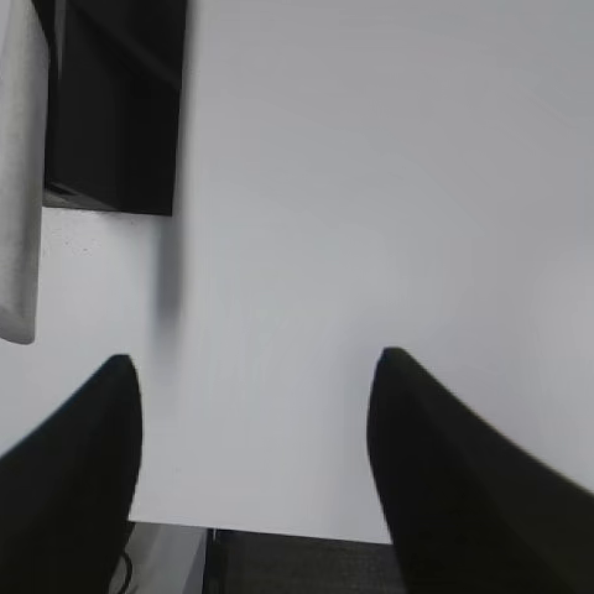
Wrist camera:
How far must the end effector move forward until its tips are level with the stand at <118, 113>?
About 240 mm
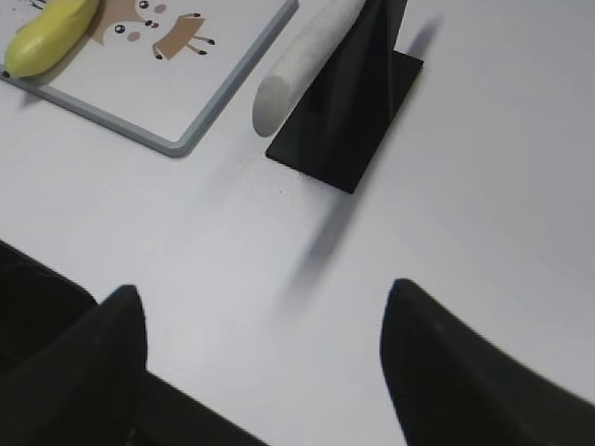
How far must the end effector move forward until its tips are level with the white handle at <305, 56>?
About 159 mm
